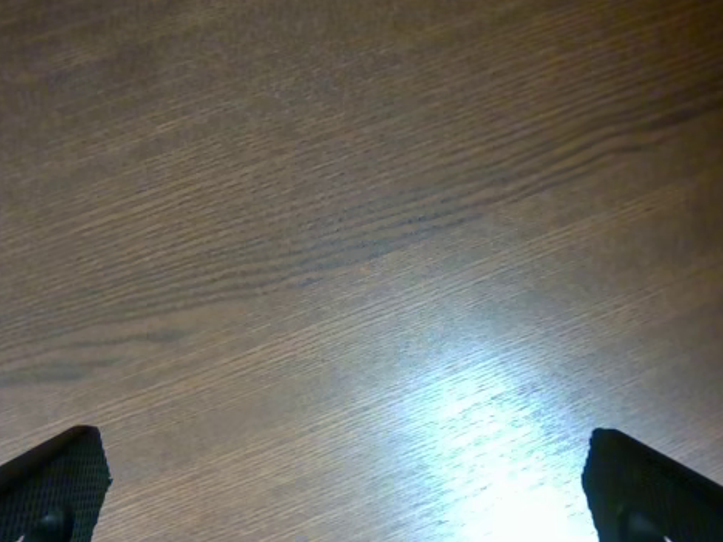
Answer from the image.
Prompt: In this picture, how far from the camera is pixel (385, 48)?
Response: 243 millimetres

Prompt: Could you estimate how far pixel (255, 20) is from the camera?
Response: 230 millimetres

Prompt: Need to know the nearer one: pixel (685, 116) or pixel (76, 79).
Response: pixel (76, 79)

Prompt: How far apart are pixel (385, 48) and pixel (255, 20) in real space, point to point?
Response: 63 millimetres

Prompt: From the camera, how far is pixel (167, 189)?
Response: 234 millimetres

